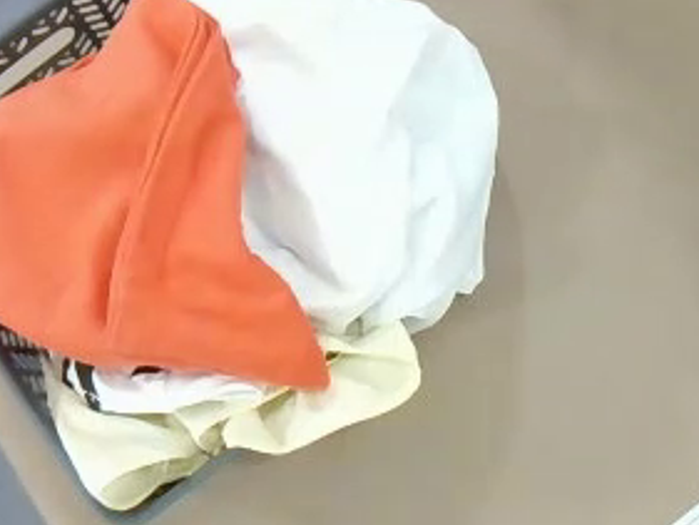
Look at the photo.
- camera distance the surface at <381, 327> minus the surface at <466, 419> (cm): -12.0
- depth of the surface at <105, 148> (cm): 46.1
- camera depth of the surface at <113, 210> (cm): 46.0
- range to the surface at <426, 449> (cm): 61.6
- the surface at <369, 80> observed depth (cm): 50.8
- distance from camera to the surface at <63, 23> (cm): 57.1
